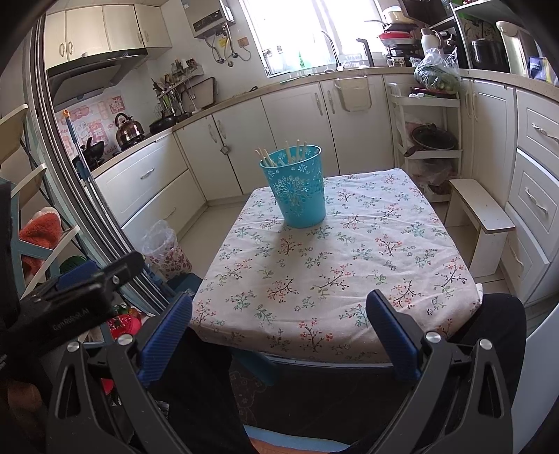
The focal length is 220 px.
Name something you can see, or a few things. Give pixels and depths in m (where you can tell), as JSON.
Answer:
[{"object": "teal perforated holder", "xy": [297, 187], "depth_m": 0.417}, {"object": "white step stool", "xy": [478, 216]}, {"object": "floral cloth", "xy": [349, 265], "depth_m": 0.362}]

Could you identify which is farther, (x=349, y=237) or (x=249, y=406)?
(x=249, y=406)

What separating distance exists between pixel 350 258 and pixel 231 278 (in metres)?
0.231

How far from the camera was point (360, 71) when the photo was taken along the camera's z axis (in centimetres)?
86.9

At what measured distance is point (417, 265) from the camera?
303mm

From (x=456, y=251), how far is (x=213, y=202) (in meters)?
1.742

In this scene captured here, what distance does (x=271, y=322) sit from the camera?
1.016 feet

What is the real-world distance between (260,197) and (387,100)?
3.175 ft

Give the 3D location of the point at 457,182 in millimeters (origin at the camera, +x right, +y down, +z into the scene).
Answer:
(810, -236, 706)

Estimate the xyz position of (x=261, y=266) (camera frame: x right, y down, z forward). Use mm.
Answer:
(-36, 66, 422)

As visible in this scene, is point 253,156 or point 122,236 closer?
point 122,236

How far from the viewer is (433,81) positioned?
59.0 cm

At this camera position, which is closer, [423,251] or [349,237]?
[423,251]

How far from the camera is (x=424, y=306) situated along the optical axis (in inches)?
9.50

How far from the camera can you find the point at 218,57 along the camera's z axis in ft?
4.452

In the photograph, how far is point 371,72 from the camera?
0.852 metres

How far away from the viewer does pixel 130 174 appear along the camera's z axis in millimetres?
1054

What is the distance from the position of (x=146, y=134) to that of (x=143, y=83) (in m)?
0.682
